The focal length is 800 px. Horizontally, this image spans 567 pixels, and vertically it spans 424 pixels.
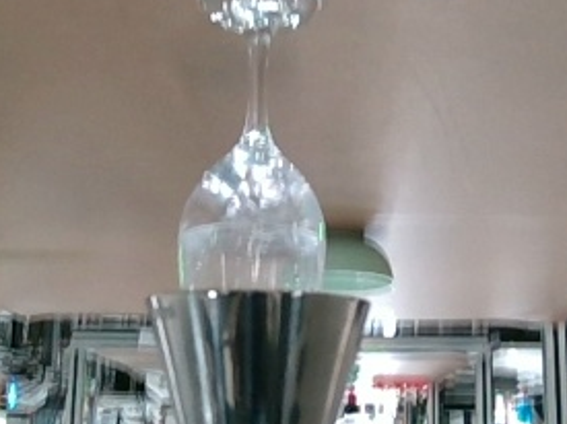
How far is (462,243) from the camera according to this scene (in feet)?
3.262

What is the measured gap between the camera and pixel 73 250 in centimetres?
106.8

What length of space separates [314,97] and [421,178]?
0.207 meters

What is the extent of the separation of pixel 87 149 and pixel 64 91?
122 millimetres

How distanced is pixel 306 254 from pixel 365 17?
0.502 ft

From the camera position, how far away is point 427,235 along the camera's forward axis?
37.90 inches

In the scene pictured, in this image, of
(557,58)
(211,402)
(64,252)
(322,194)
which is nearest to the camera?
(211,402)

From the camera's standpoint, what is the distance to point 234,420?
0.132m

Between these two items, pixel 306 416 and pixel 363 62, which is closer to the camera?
pixel 306 416

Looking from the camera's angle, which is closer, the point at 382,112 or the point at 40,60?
the point at 40,60

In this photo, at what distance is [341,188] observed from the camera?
787mm

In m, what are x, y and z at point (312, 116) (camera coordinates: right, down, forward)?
(0.022, -0.072, 0.616)

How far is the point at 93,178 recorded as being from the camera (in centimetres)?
77.4

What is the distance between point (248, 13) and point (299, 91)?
12.1 cm

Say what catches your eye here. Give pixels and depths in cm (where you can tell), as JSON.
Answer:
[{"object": "glass", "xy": [252, 159]}, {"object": "jigger", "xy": [254, 408], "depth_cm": 13.1}]

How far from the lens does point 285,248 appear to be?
40.8 cm

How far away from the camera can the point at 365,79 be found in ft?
1.806

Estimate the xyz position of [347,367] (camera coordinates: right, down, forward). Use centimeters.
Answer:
(1.1, 2.8, 14.1)
